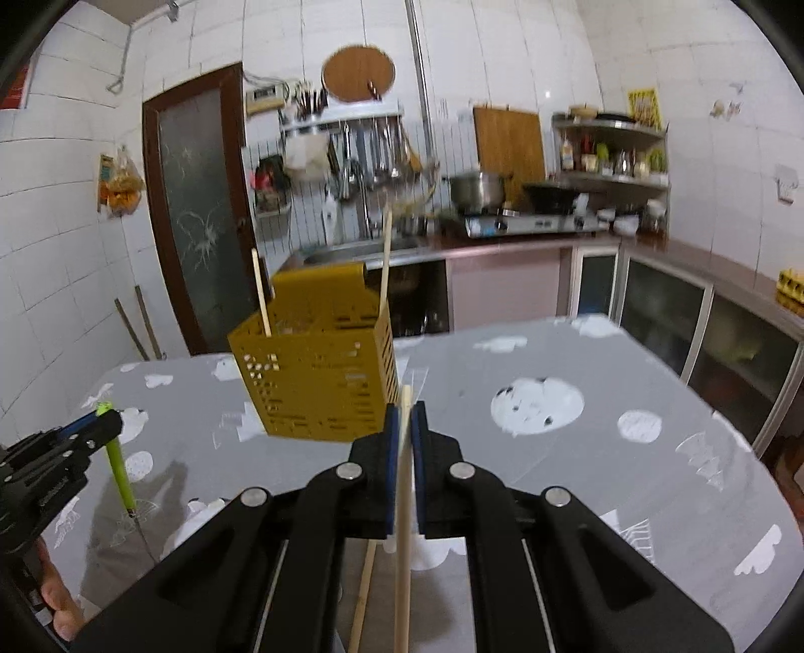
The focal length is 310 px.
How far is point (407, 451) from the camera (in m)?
0.116
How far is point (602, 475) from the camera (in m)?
0.217
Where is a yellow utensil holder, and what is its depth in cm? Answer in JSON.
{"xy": [322, 379], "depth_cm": 27.5}
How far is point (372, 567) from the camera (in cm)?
18.0
